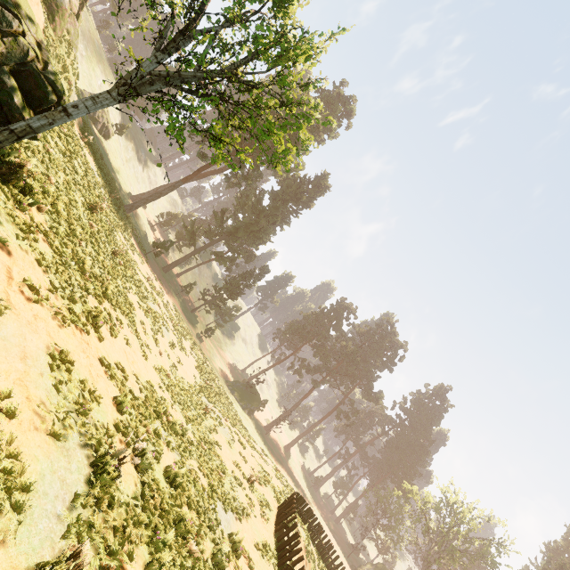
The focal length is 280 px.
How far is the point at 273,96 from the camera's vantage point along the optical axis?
26.9 feet

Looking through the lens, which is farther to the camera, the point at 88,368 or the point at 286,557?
the point at 286,557

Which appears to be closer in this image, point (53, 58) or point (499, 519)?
point (53, 58)

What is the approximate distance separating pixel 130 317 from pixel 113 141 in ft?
142

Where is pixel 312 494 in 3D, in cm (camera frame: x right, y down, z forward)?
(589, 4549, 6181)

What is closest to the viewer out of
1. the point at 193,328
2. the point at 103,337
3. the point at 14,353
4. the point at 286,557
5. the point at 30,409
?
the point at 30,409

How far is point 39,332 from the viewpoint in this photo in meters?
6.24

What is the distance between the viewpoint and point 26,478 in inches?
164

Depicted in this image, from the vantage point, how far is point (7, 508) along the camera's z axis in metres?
3.61

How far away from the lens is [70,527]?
170 inches

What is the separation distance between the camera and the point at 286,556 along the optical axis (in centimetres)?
1307

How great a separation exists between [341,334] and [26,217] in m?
59.5

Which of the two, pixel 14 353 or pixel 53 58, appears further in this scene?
pixel 53 58

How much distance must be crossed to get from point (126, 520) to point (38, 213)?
9.14 metres

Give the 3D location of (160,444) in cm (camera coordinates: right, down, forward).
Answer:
(-398, 512, 913)

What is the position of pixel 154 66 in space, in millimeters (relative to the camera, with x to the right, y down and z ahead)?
(-3353, -5619, 7324)

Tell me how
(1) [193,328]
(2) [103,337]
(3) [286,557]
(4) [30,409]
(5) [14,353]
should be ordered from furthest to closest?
1. (1) [193,328]
2. (3) [286,557]
3. (2) [103,337]
4. (5) [14,353]
5. (4) [30,409]

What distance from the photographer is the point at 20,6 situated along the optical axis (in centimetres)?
755

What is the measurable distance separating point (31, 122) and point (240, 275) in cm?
4574

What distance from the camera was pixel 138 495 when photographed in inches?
248

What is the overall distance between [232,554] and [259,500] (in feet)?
24.1

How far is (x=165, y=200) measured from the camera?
77.1 metres

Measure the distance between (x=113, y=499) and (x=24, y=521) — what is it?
199 centimetres
